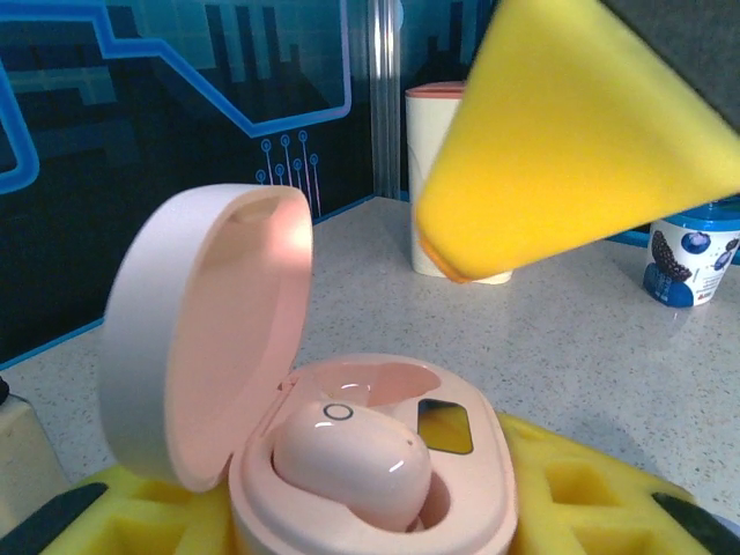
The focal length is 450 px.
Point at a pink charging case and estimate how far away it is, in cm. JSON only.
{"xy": [224, 259], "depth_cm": 6.8}
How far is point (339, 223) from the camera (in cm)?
69.8
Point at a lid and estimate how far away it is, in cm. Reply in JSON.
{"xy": [209, 300], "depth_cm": 6.4}
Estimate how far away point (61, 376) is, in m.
0.39
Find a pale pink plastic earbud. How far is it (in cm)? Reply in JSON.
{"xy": [345, 453], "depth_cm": 5.5}
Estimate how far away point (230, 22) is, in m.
0.54
